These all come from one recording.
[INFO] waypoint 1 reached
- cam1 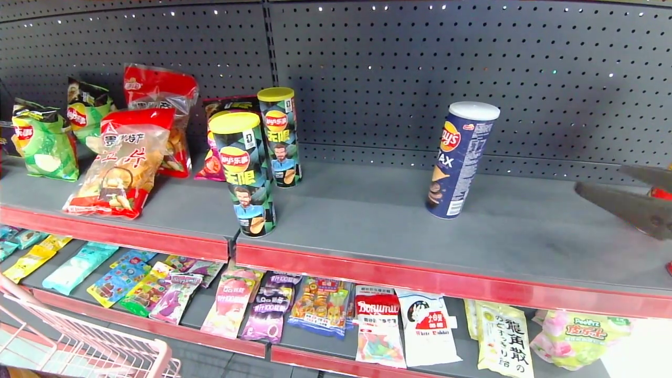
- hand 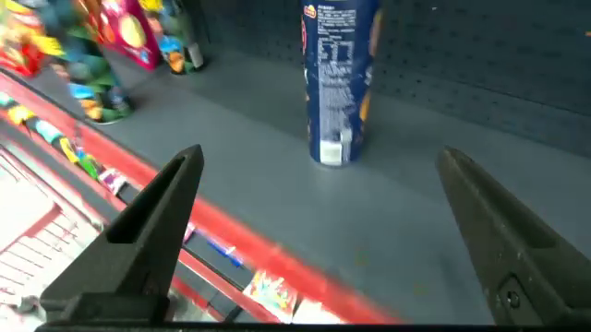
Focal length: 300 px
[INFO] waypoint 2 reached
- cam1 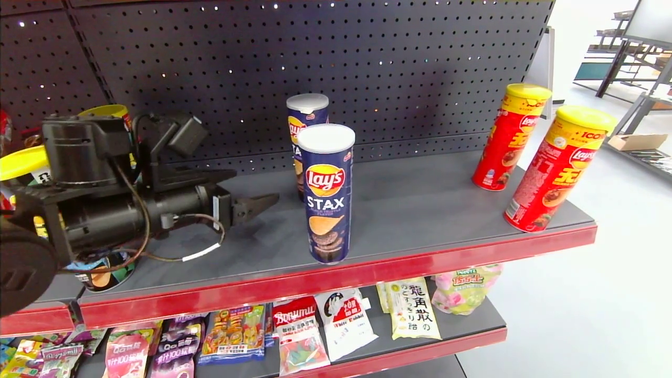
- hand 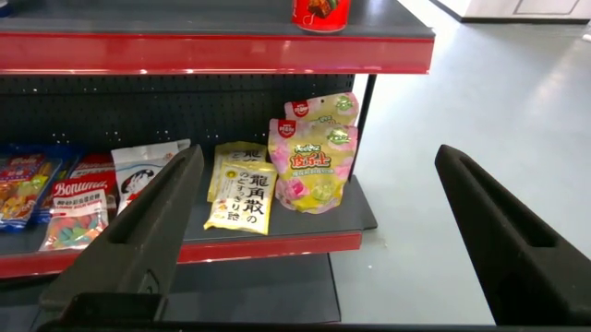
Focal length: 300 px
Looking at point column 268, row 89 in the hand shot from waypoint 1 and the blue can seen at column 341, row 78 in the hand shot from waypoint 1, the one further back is point column 268, row 89 in the hand shot from waypoint 1.
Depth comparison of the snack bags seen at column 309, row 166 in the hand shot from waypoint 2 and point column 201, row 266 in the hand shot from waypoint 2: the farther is point column 201, row 266 in the hand shot from waypoint 2.
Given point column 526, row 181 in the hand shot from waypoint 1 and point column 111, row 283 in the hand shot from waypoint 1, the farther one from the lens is point column 526, row 181 in the hand shot from waypoint 1.
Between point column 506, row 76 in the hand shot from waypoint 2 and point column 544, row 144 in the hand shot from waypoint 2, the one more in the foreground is point column 544, row 144 in the hand shot from waypoint 2.
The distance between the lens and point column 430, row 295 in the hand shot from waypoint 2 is 43.2 inches.
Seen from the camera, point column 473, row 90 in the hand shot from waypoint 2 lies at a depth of 87.4 inches.
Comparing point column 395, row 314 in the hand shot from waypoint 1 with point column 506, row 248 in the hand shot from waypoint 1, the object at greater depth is point column 395, row 314 in the hand shot from waypoint 1.
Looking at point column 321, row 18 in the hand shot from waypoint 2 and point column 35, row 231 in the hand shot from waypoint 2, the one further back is point column 35, row 231 in the hand shot from waypoint 2.
